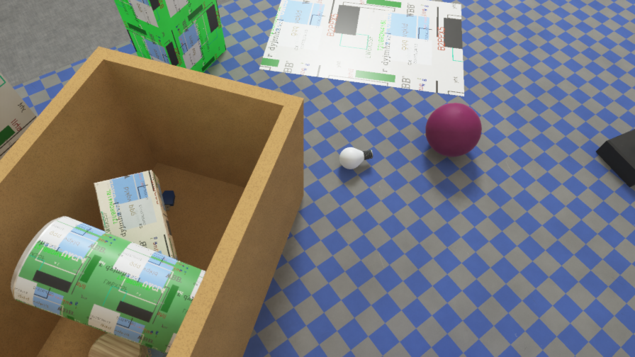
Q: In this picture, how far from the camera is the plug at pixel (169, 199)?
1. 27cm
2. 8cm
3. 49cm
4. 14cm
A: 3
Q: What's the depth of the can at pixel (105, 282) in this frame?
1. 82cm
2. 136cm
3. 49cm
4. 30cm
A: 4
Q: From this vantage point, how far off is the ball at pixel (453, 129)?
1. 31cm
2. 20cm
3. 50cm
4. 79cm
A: 3
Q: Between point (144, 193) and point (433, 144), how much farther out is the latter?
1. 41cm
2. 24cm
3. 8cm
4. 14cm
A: 4
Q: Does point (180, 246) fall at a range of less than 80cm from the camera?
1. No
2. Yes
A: 2
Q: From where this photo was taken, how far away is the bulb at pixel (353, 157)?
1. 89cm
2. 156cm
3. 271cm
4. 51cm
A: 4
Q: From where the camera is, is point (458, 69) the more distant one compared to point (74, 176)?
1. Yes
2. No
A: 1
